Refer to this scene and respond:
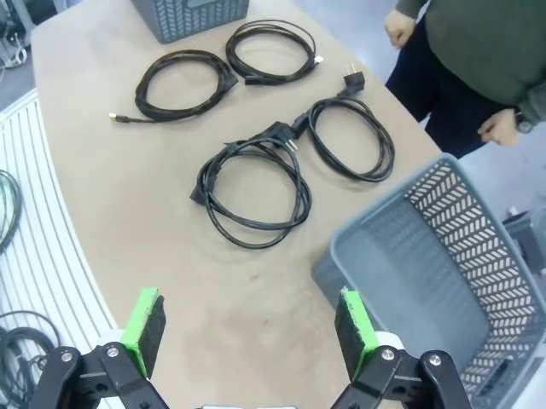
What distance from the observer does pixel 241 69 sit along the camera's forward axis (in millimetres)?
511

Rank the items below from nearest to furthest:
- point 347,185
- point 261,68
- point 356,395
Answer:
point 356,395 < point 347,185 < point 261,68

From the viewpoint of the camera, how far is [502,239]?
1.080ft

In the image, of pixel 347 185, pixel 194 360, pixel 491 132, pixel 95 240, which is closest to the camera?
pixel 194 360

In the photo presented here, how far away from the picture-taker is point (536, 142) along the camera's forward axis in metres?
1.732

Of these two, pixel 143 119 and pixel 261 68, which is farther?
pixel 261 68

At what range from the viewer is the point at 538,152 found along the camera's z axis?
170.8 cm

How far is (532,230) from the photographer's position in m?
1.052

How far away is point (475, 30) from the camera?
452 millimetres

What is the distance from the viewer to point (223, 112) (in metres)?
0.485

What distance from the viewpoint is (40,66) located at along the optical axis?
1.637ft

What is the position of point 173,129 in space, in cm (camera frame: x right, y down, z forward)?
(-16.2, -12.8, 46.4)

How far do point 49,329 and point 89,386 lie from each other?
559 millimetres

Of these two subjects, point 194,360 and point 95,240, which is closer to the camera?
point 194,360

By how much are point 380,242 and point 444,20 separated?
51.8 centimetres

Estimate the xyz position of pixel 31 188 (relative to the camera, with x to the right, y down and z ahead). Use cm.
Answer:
(-55.0, -4.9, 54.7)

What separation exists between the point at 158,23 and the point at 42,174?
41.9 cm

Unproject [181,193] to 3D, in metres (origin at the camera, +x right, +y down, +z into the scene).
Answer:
(-0.134, -0.024, 0.428)

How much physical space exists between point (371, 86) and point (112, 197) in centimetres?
49.7

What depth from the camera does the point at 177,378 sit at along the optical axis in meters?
0.339

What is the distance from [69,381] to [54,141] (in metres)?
0.523

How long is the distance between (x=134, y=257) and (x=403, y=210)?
401 mm
